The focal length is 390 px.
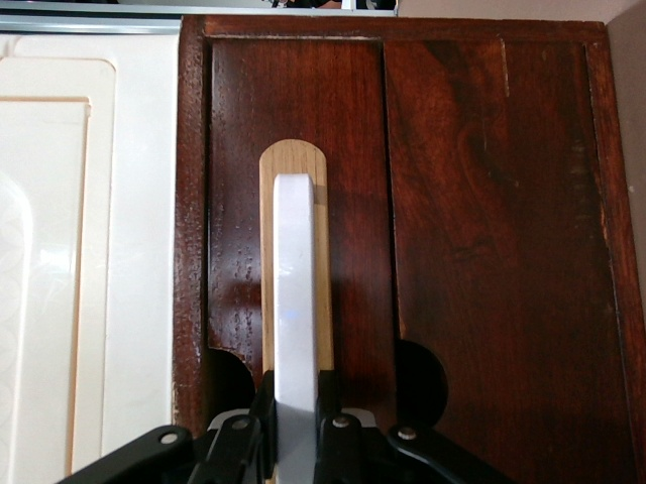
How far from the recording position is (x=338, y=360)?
16.6 cm

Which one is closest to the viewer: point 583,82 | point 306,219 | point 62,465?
point 306,219

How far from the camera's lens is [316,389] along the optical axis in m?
0.13

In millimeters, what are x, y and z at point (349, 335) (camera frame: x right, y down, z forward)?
(10, 38, 168)

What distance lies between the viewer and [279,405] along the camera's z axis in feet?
0.43

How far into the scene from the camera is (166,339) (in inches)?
6.62

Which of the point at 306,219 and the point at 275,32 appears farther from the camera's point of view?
the point at 275,32

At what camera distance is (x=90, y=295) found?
169mm

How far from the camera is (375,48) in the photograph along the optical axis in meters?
0.18

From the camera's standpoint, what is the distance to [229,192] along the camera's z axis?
0.17 metres

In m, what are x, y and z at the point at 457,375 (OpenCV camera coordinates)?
(0.057, 0.055, 0.168)

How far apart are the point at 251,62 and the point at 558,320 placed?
0.18 m

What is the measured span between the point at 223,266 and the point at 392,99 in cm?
10.8

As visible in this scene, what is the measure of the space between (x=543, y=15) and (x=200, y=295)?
0.25 m

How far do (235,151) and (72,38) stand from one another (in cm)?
9.5

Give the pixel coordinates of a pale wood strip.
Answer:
(321, 253)

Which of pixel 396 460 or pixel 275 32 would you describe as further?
pixel 275 32

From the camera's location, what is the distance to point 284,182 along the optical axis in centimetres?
14.4
